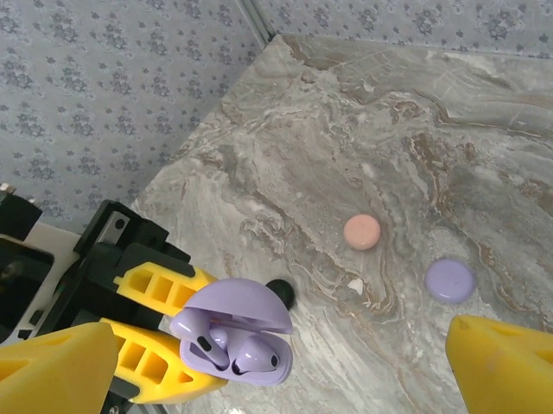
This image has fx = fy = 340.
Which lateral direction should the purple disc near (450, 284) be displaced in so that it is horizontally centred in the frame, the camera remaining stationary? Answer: Left
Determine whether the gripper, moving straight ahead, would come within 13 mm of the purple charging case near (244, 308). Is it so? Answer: No
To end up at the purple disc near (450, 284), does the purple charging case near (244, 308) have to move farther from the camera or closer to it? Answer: Farther
